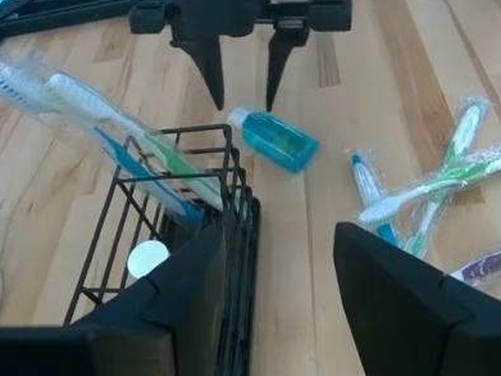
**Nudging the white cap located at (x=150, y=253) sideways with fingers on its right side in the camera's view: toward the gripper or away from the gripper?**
Away from the gripper

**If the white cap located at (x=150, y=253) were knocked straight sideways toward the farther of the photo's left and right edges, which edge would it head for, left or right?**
Right

